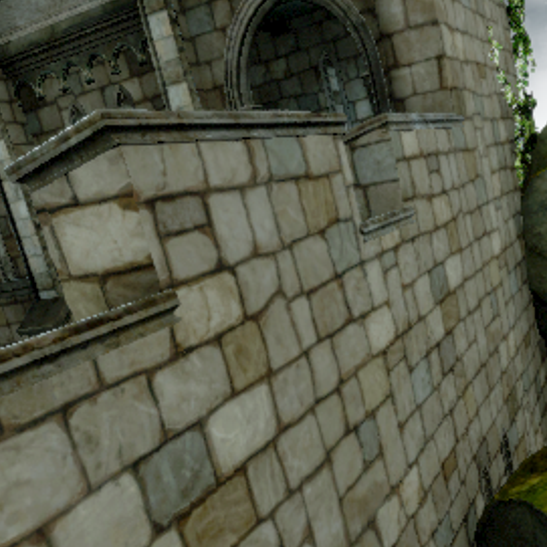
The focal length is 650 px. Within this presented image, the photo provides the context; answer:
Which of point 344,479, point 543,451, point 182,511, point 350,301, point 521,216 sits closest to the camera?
point 182,511

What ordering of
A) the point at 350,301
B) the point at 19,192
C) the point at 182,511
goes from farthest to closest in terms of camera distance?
the point at 19,192
the point at 350,301
the point at 182,511

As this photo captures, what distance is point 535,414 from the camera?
9.07 m

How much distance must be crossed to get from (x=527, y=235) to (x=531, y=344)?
1.73m

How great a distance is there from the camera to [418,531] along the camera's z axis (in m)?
5.15

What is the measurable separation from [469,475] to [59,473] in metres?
4.84

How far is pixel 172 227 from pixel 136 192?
9.9 inches

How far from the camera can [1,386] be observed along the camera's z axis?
2.51 meters

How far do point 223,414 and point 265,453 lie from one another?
42cm

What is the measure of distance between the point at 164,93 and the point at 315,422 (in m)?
6.73

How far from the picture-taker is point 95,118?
10.1ft

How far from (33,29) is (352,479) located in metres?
9.12

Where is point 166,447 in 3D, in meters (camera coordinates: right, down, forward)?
(-0.47, 0.81, 3.10)

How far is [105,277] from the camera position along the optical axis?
336 cm

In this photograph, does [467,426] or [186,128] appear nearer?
[186,128]

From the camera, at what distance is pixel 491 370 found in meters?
7.43

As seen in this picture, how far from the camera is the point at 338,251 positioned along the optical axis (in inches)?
184

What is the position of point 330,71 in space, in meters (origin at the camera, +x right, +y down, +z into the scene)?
(1.13, -3.65, 12.14)

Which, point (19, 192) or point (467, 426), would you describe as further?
point (19, 192)

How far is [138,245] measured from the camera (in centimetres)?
321

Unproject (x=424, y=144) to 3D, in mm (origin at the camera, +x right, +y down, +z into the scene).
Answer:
(1556, -1301, 6471)

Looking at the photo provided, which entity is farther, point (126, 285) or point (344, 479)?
point (344, 479)

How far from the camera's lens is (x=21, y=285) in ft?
41.4
